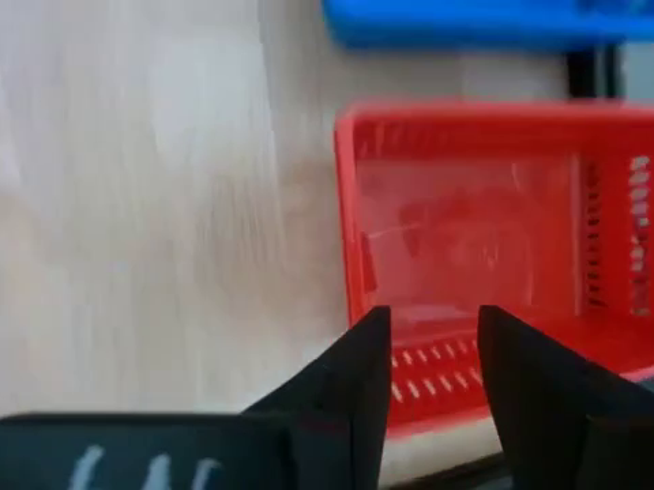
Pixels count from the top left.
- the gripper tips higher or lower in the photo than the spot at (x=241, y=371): higher
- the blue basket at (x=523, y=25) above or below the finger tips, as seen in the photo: above
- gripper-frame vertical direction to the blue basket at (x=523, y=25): up
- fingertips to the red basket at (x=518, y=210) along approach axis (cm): 12
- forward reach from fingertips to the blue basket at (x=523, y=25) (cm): 7
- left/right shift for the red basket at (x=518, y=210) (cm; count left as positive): -5
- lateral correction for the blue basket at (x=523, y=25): right
